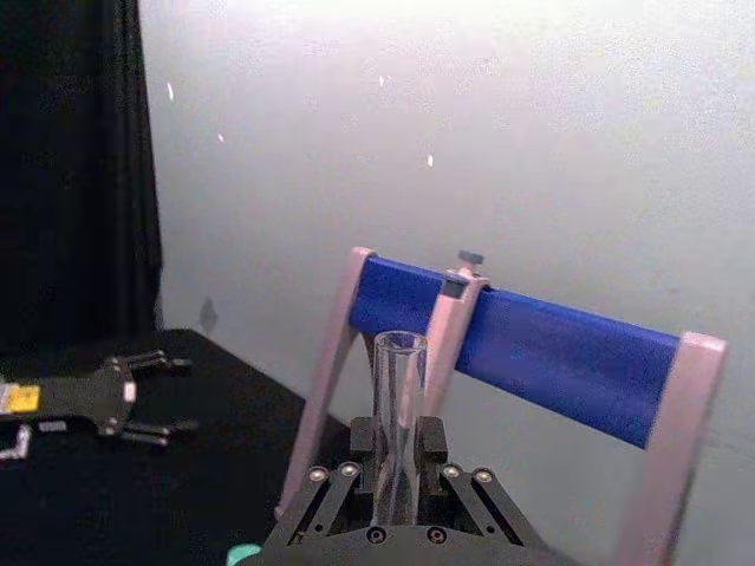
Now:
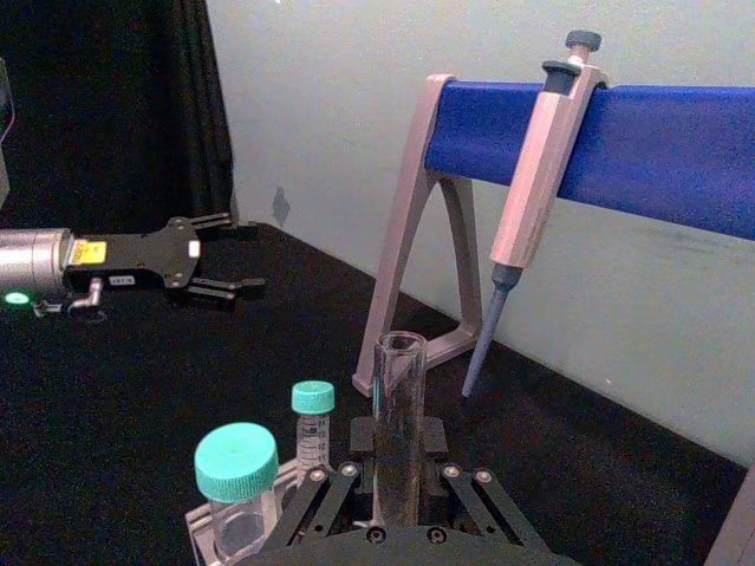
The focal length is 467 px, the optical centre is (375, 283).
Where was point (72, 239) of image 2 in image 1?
[3, 384]
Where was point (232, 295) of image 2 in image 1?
[165, 441]
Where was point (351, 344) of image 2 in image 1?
[275, 472]
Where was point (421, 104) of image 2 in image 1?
[347, 271]
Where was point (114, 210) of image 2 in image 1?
[27, 312]
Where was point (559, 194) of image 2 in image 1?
[456, 368]
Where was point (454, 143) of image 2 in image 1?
[374, 307]
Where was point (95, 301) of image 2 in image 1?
[23, 453]
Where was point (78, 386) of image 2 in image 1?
out of view
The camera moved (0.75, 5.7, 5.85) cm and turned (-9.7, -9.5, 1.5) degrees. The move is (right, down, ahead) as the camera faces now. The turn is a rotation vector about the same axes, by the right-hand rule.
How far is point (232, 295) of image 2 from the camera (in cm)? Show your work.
In image 1: (165, 441)
Lens distortion: small
Without the rotation = (165, 441) rotated by (9.7, 9.5, -1.5) degrees = (262, 355)
Shift in y = 355 − 295 = 60 px
Pixels from centre = 355 − 283 = 72 px
Depth = (focal length × move down − pixels from centre × move ahead) ÷ shift = (467 × 5.7 − 72 × 5.85) ÷ 60 = (2661.9 − 421.2) ÷ 60 = 2240.7 ÷ 60 = 37.3 cm
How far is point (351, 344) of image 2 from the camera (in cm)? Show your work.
In image 1: (275, 472)
Lens distortion: small
Without the rotation = (275, 472) rotated by (9.7, 9.5, -1.5) degrees = (361, 384)
Shift in y = 384 − 344 = 40 px
Pixels from centre = 384 − 283 = 101 px
Depth = (focal length × move down − pixels from centre × move ahead) ÷ shift = (467 × 5.7 − 101 × 5.85) ÷ 40 = (2661.9 − 590.85) ÷ 40 = 2071.05 ÷ 40 = 51.8 cm
